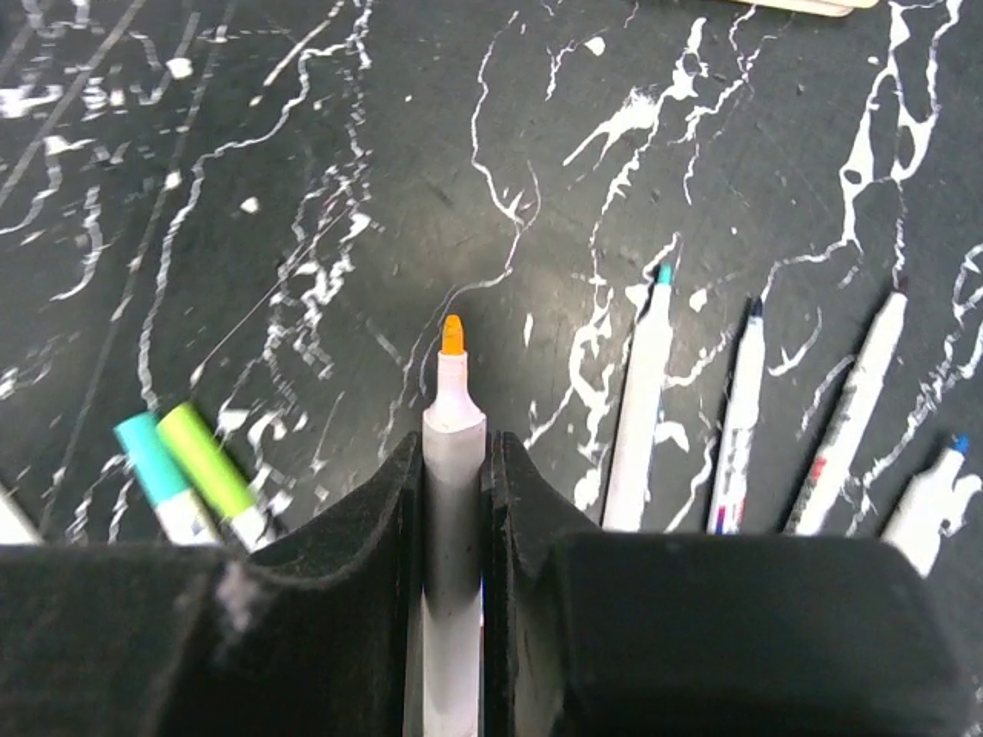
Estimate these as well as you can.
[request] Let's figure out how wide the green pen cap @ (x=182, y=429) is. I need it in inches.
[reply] 0.6 in.
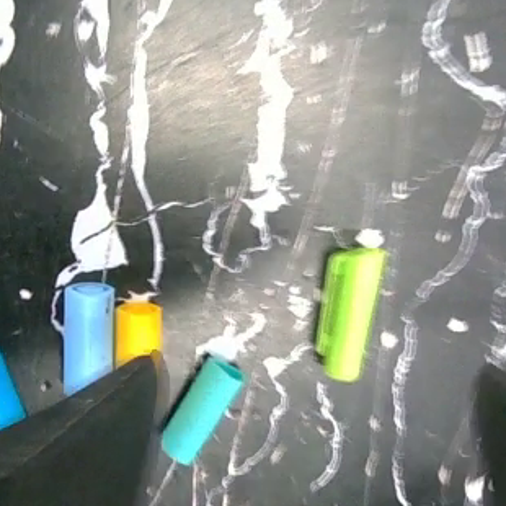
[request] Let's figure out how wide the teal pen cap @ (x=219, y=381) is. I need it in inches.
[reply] 0.5 in.
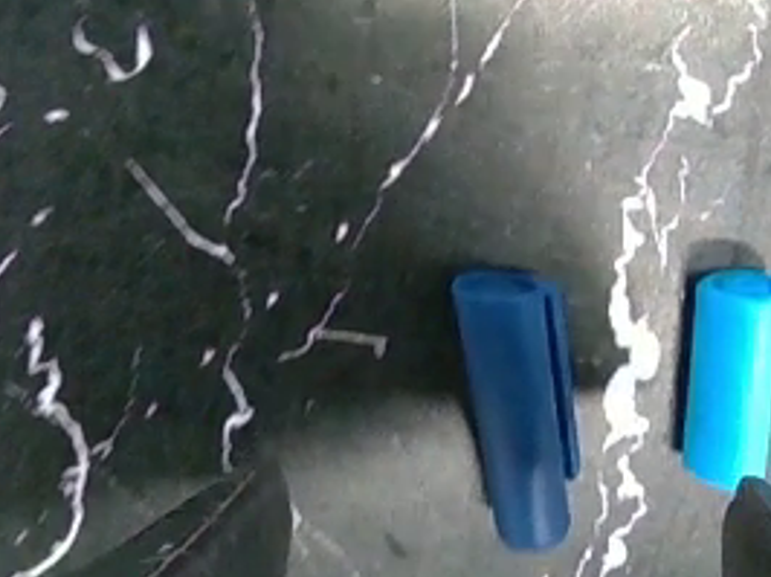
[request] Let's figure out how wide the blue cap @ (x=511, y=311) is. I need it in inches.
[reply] 0.5 in.
